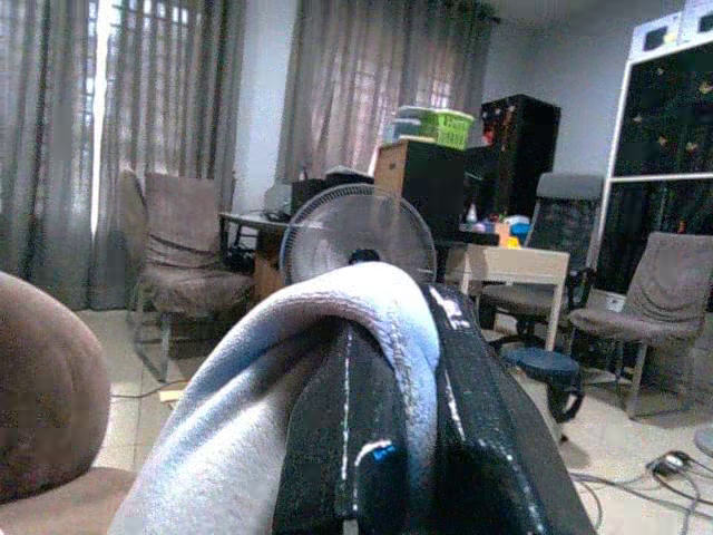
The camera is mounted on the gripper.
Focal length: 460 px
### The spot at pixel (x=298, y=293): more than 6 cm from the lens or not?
yep

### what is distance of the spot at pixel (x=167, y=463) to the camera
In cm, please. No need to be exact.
roughly 9 cm

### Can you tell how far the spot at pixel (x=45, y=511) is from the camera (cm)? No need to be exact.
roughly 51 cm

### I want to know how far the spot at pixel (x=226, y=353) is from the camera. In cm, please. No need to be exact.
roughly 9 cm

